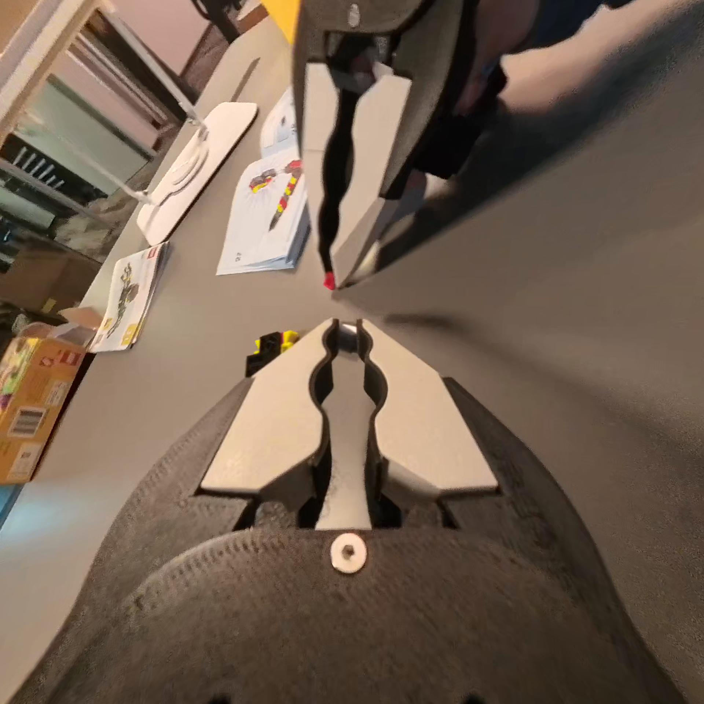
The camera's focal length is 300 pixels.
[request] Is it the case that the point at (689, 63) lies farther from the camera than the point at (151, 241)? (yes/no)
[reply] No.
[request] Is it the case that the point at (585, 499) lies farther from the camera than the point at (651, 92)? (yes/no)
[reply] No.
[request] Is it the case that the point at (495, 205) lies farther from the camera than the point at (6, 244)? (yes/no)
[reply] No.
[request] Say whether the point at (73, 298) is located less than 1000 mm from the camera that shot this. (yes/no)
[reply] No.
